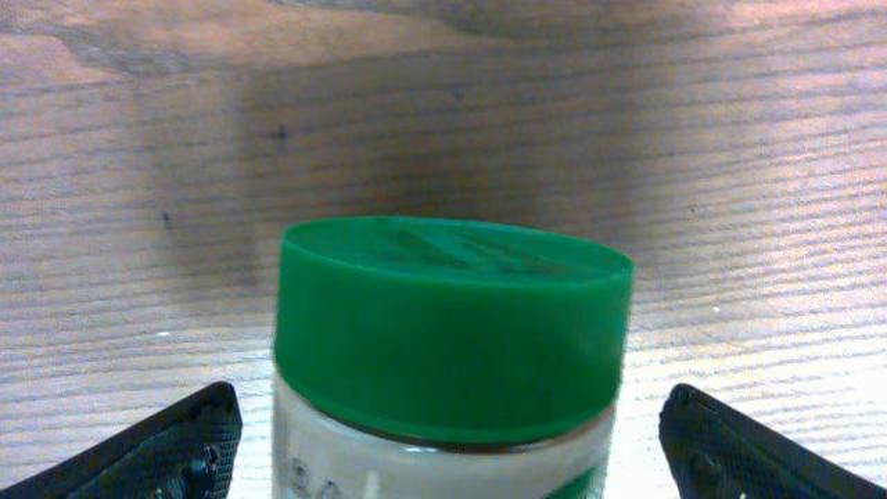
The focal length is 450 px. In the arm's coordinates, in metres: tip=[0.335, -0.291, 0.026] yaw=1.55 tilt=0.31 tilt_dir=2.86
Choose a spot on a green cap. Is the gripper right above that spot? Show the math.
Green cap: at (453, 318)
Going straight down, the gripper lands at: (442, 409)
Error right in the image ~ -0.001 m
Error up in the image ~ 0.028 m
Image right, in the arm's axes = (cos(yaw), sin(yaw)) = (cos(1.55), sin(1.55)) = (0.021, 1.000)
Image up, in the arm's axes = (-sin(yaw), cos(yaw)) = (-1.000, 0.021)
Move = error right * image right + error up * image up = -0.001 * (0.021, 1.000) + 0.028 * (-1.000, 0.021) = (-0.028, 0.000) m
Goal = tip + move = (0.335, -0.291) + (-0.028, 0.000) = (0.307, -0.291) m
Length of the move = sqrt((-0.028)**2 + 0.000**2) = 0.028 m
Lined up (within 0.02 m)? 0.028 >= 0.02, so no
